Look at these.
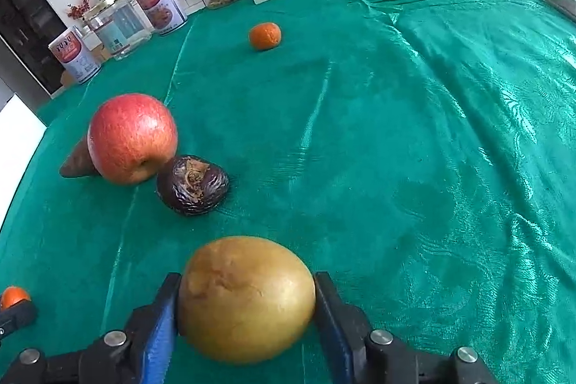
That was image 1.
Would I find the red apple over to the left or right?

left

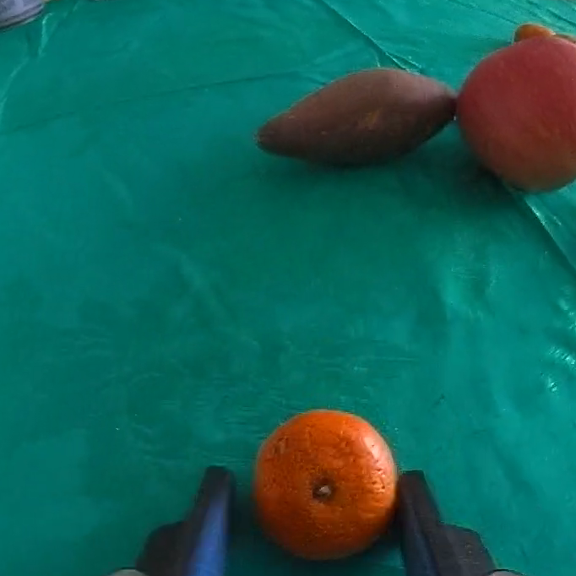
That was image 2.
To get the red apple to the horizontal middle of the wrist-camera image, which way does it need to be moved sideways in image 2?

left

